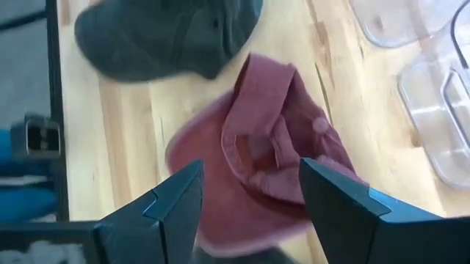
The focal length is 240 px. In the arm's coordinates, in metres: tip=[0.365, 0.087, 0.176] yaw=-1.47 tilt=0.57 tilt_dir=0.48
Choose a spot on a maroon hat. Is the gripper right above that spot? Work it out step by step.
Maroon hat: at (276, 158)
Going straight down, the gripper lands at: (277, 172)
Gap right in the picture ≈ 0.000 m
Gap up in the picture ≈ 0.015 m
Picture right, in the arm's axes = (cos(yaw), sin(yaw)) = (cos(-1.47), sin(-1.47)) = (0.101, -0.995)
Picture up, in the arm's axes = (-sin(yaw), cos(yaw)) = (0.995, 0.101)
Move = gap right · picture right + gap up · picture up = 0.000 · (0.101, -0.995) + 0.015 · (0.995, 0.101) = (0.015, 0.002) m
Target = tip + move = (0.365, 0.087) + (0.015, 0.002) = (0.380, 0.089) m
Distance to move = √(0.015² + 0.002²) = 0.015 m
Lined up (within 0.02 m)? 0.015 < 0.02, so yes
